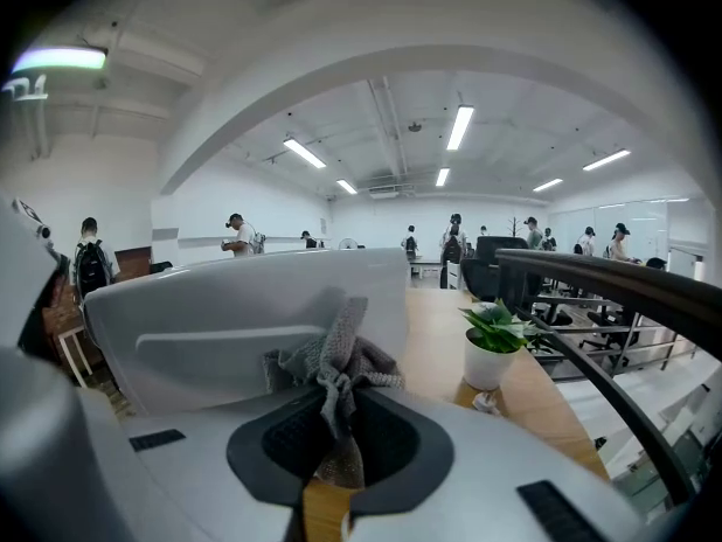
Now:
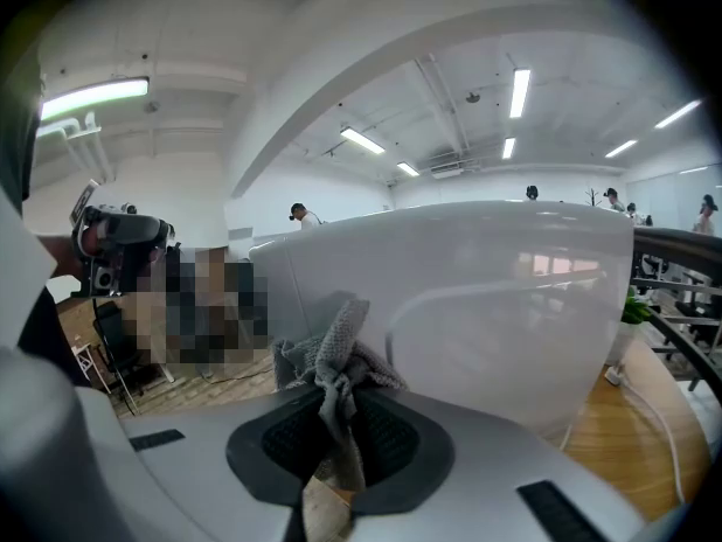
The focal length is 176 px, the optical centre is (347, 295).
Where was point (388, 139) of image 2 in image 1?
[331, 155]
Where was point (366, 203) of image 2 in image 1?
[303, 215]
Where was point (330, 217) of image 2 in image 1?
[264, 229]
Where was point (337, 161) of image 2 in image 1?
[277, 169]
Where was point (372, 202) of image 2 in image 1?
[309, 214]
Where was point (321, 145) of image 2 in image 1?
[263, 151]
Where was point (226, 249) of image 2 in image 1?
[149, 250]
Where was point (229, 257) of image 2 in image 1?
[151, 259]
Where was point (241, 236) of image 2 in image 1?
[165, 237]
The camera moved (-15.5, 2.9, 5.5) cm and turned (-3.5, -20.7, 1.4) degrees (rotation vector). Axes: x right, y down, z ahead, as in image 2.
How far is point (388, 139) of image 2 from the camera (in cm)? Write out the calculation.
Same point in image 1: (331, 155)
Lens distortion: too large to triangulate
Depth ≈ 320.5 cm
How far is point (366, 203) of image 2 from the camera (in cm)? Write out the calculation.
Same point in image 1: (303, 215)
Lens distortion: small
Corrected for the turn = (303, 215) rotated by (3.5, 20.7, -1.4) degrees = (365, 204)
Disparity in x = 365 - 366 = -1 px, too small to triangulate
Depth ≈ 471.7 cm
